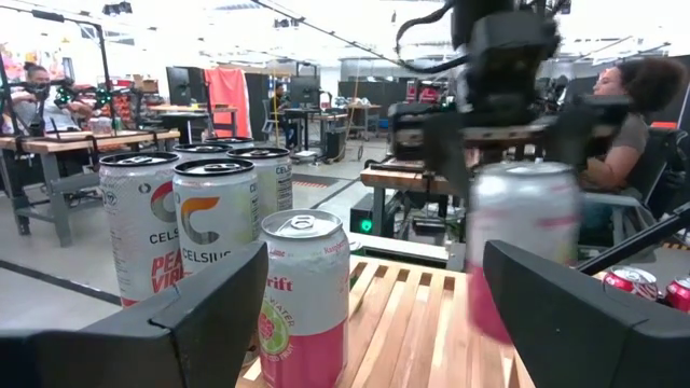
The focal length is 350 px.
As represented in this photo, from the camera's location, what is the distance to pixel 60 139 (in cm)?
280.4

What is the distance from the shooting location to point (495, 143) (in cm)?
30.5

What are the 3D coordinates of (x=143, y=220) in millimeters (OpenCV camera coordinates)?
(-148, 17, 253)

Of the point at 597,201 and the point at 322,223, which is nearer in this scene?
the point at 322,223

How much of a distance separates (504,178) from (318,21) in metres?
5.53

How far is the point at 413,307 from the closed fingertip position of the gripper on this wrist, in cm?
27.3

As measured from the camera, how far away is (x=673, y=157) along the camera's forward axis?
168.2 centimetres

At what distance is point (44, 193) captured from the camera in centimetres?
327.5

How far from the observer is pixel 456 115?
27.3 cm

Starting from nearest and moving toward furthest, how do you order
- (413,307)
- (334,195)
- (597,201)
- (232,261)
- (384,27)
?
1. (232,261)
2. (413,307)
3. (597,201)
4. (334,195)
5. (384,27)

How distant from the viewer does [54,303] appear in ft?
6.75

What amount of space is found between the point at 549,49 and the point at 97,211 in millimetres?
4416

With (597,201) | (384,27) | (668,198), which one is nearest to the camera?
(597,201)

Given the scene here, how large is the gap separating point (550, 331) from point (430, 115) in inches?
8.89

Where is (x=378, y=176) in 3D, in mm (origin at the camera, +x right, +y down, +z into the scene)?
(164, -108, 1819)

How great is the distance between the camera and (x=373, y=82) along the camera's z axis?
5.39 m

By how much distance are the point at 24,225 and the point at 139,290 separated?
12.621ft

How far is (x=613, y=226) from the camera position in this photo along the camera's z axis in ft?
4.81

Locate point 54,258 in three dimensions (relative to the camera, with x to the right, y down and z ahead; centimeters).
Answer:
(-221.0, 46.1, 260.7)

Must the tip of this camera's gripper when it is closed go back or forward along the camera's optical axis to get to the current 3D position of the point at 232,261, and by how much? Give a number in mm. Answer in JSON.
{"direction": "back", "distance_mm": 21}

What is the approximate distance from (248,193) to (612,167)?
1.83 metres

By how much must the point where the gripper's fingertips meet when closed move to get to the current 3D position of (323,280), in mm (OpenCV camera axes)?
(-24, 32, 106)

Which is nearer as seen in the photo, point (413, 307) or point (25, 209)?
point (413, 307)

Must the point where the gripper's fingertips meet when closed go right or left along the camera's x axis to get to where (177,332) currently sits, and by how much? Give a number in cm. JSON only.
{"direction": "left", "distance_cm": 3.9}

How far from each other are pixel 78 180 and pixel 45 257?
2.170 ft

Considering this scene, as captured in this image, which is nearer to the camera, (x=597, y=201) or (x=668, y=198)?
(x=597, y=201)

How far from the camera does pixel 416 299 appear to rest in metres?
0.38
